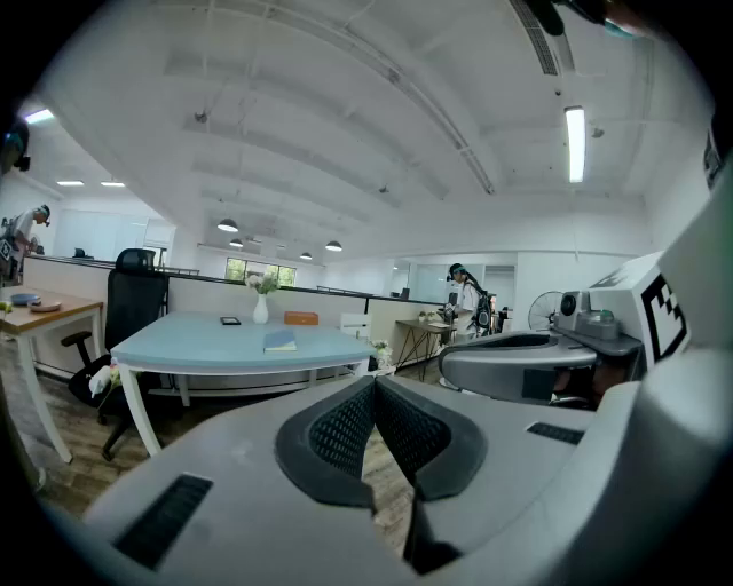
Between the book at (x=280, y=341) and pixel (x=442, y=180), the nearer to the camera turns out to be the book at (x=280, y=341).
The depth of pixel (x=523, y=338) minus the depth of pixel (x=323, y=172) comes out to -3.2 meters.
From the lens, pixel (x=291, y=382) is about 1.4 meters away.
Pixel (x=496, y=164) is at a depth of 2.0 meters.
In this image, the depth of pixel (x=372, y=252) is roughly 5.3 meters.
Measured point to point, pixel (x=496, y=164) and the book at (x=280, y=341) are 3.7 meters apart.
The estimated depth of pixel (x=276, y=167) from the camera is 3.1 meters.
